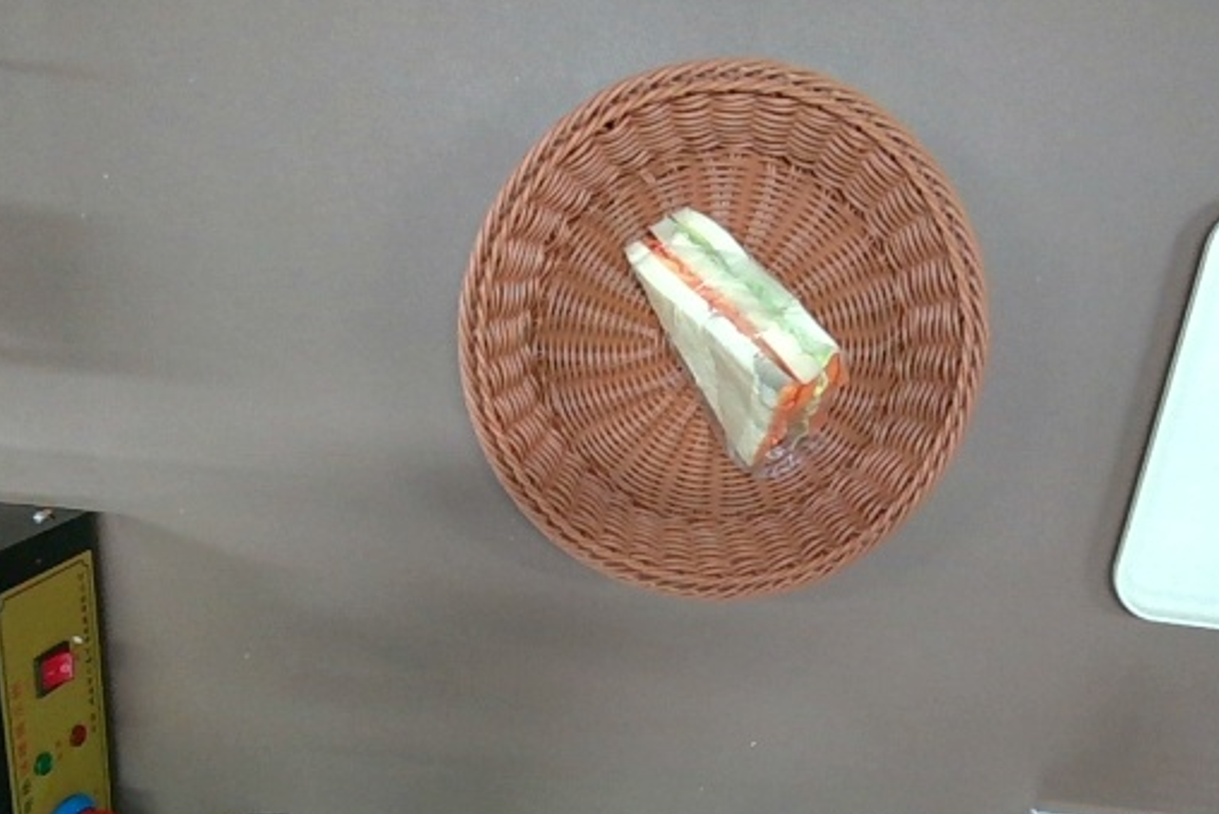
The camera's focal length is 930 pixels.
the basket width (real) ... 291 millimetres
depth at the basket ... 568 millimetres
